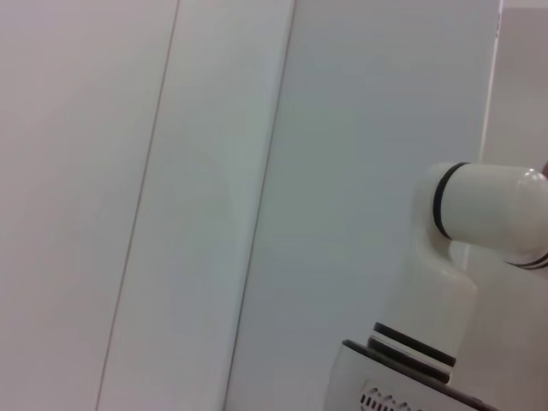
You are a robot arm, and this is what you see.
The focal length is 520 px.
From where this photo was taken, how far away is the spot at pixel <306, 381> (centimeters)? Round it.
94 centimeters or so.
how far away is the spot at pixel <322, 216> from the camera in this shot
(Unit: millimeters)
Roughly 968 millimeters from the viewpoint.
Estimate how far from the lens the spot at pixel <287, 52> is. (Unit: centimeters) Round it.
Its depth is about 102 centimeters.
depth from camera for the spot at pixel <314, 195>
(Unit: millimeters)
About 977 millimeters.
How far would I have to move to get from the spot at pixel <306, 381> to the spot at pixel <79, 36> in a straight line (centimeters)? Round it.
About 68 centimeters, straight-line.
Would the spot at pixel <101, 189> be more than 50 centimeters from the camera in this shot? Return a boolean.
True
